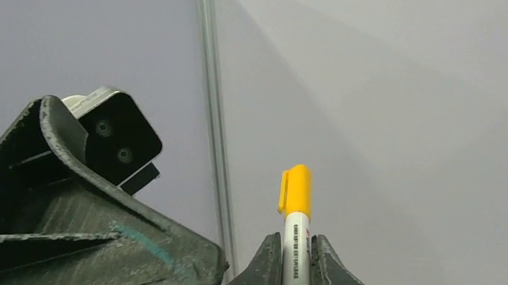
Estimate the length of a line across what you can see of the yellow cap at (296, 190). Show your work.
Real size ≈ 1.4 cm
Edge pixels: (280, 190), (310, 190)
Apparent size = 310 − 280 = 30 px
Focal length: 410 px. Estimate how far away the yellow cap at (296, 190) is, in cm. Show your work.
Distance = focal length × real size ÷ apparent size = 410 × 1.4 ÷ 30 = 19.1 cm
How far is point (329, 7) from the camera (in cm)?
81.0
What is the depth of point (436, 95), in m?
0.72
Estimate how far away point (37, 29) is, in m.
0.73
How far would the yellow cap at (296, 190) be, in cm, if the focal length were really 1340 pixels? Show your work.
Distance = focal length × real size ÷ apparent size = 1340 × 1.4 ÷ 30 = 62.5 cm
